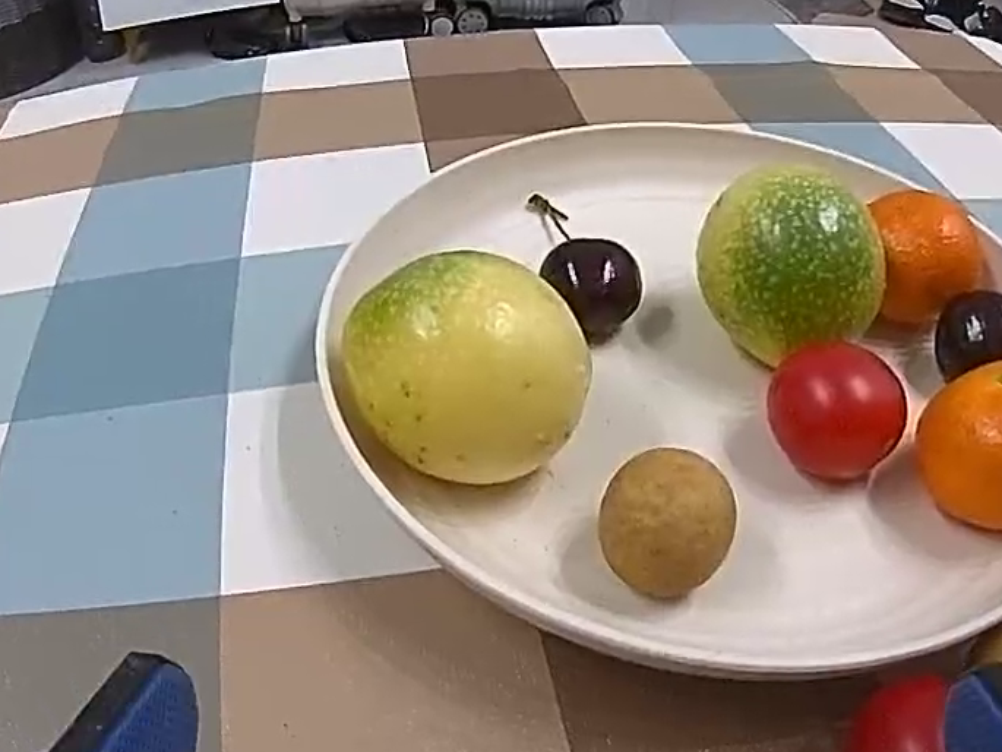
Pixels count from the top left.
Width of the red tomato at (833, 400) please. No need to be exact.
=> 1 inch.
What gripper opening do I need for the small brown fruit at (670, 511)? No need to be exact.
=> 1 inch.
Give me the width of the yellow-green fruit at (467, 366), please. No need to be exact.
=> 2 inches.
